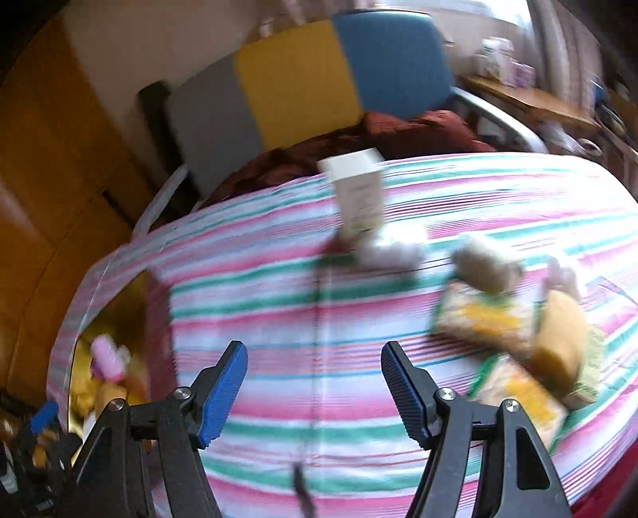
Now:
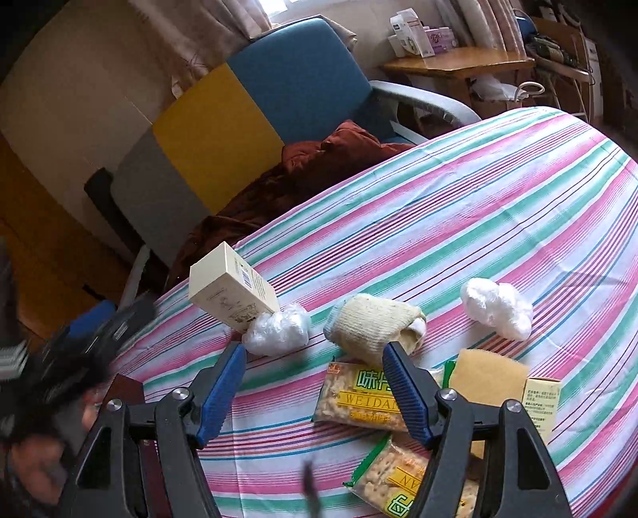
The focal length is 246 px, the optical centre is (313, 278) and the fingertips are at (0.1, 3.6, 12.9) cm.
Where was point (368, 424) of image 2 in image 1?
[488, 337]
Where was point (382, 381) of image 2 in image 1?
[498, 303]
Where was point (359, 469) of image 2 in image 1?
[477, 383]
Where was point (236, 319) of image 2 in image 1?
[353, 225]
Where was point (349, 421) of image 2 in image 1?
[470, 334]
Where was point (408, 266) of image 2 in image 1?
[500, 231]
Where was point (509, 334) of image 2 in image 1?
[574, 296]
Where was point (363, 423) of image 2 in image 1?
[484, 337]
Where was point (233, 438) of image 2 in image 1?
[323, 350]
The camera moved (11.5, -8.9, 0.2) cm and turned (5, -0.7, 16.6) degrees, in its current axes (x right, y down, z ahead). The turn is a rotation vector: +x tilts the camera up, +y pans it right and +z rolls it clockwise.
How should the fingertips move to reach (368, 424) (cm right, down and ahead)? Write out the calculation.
In image 1: (488, 337)
Lens distortion: too large to triangulate
Depth ≈ 15.8 cm
Right of the camera ≈ 4.1 cm
Down from the camera ≈ 11.0 cm
From the fingertips = (right, down, depth) - fingertips = (4.1, 11.0, 15.8) - (0.1, 3.6, 12.9) = (4.0, 7.4, 2.9) cm
Between the fingers? no
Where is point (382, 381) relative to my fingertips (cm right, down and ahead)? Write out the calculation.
In image 1: (498, 303)
Lens distortion: too large to triangulate
Depth ≈ 16.9 cm
Right of the camera ≈ 5.2 cm
Down from the camera ≈ 7.8 cm
From the fingertips = (right, down, depth) - fingertips = (5.2, 7.8, 16.9) - (0.1, 3.6, 12.9) = (5.1, 4.2, 4.0) cm
Between the fingers? no
